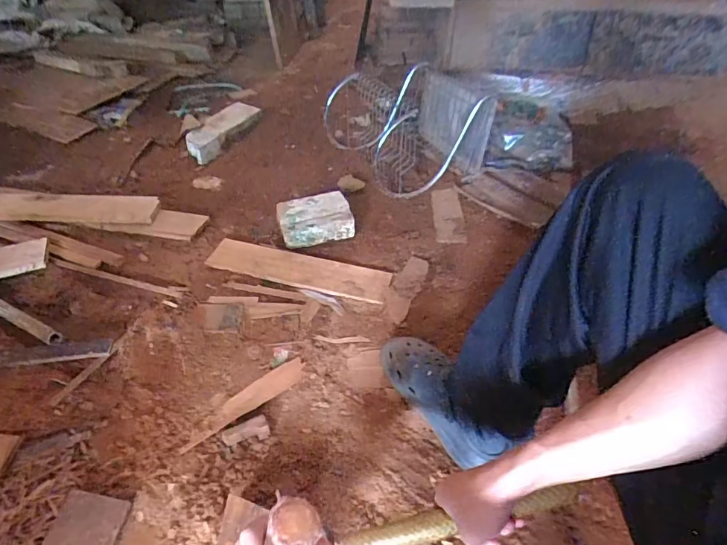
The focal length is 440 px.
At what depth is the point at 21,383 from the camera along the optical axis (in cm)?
70.7

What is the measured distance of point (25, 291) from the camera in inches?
34.03

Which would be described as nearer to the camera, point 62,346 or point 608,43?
point 62,346

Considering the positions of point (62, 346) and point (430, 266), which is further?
point (430, 266)

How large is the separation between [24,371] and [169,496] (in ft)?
1.254

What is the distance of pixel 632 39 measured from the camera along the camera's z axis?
1775 mm

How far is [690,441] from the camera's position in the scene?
0.376 meters

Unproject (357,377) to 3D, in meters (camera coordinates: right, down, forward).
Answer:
(-0.014, 0.186, 0.785)

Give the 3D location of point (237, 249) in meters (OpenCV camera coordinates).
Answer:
(-0.302, -0.054, 1.016)

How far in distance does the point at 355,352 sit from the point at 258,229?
483 millimetres

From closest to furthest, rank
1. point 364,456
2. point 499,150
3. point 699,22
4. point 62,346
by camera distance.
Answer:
point 364,456 → point 62,346 → point 499,150 → point 699,22

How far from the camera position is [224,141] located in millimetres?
1405

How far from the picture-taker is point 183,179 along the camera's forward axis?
4.247 ft

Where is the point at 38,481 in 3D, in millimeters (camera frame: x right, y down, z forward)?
(-464, 298, 579)

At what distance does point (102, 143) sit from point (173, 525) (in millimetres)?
1252

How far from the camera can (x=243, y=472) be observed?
62.3 centimetres

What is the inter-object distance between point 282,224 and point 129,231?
15.18 inches

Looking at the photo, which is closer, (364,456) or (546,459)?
(546,459)

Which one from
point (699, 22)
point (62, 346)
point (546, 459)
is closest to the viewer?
point (546, 459)

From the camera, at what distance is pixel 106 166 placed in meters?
1.250

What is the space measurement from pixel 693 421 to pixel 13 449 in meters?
0.851

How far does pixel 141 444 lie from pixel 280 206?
23.75 inches

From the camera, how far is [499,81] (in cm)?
168.6
